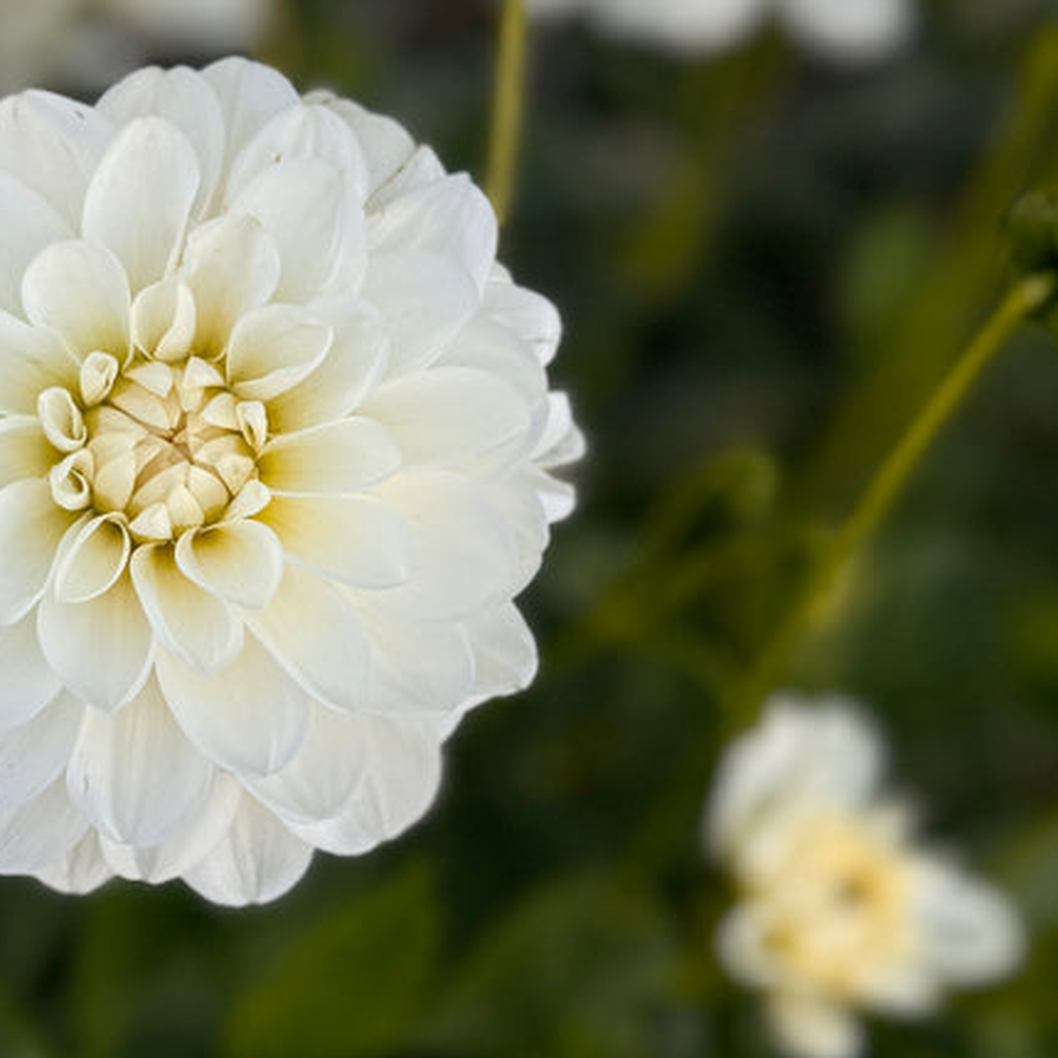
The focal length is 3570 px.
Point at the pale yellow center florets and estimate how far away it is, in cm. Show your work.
Location: (156, 446)
Endpoints: (45, 426), (259, 463)
Apparent size = sqrt((259 - 45)^2 + (463 - 426)^2) = 217 px
Physical size ≈ 2.5 cm
Distance from the camera = focal length * physical size / apparent size = 3570 * 2.5 / 217 = 41.1 cm
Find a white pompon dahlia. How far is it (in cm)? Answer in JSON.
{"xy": [151, 476], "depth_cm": 40.6}
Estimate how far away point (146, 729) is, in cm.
39.4
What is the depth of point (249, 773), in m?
0.39
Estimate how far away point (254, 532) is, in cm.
40.2
